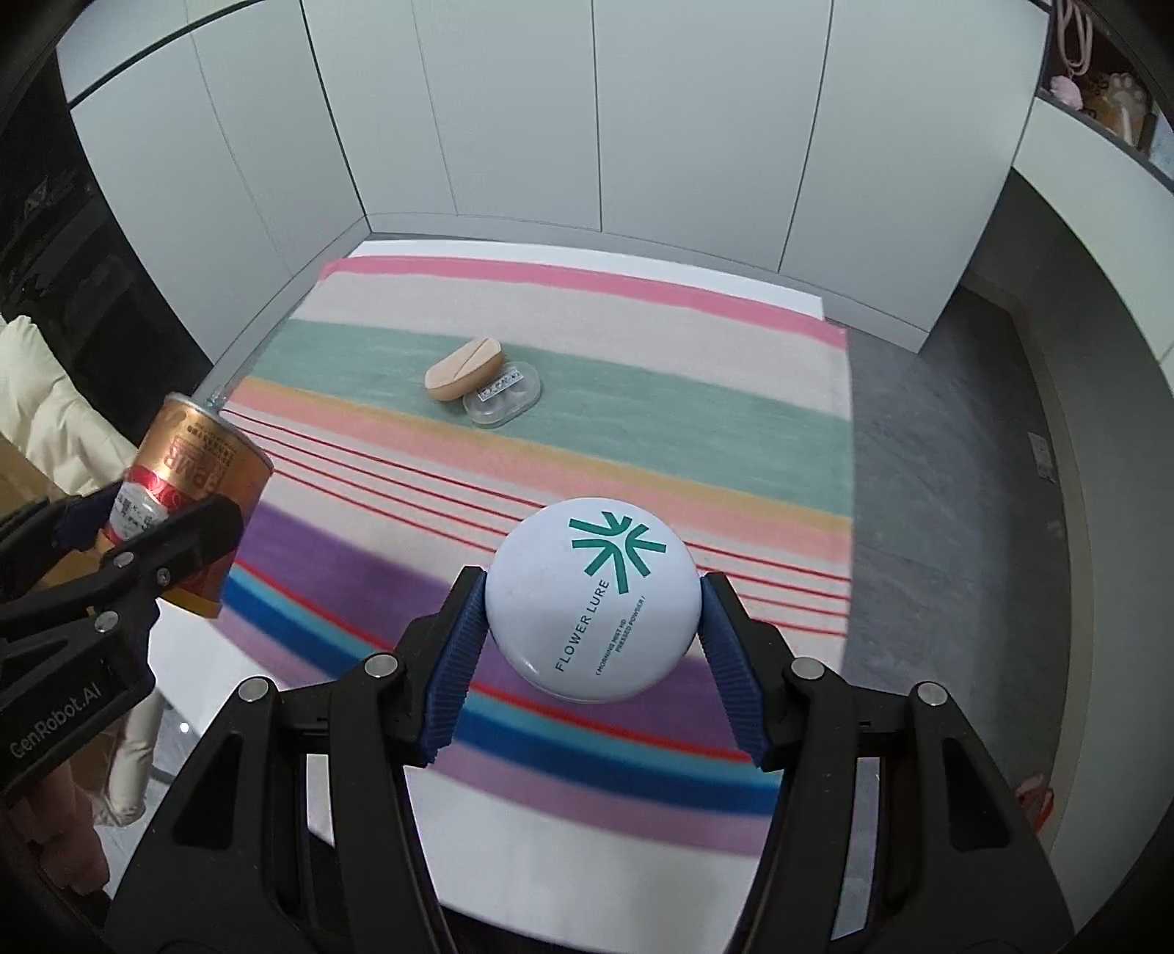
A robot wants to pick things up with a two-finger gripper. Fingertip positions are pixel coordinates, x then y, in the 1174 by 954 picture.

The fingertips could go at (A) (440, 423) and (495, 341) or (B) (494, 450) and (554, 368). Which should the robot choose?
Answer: A

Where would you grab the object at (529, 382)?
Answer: [[448, 426], [509, 350]]

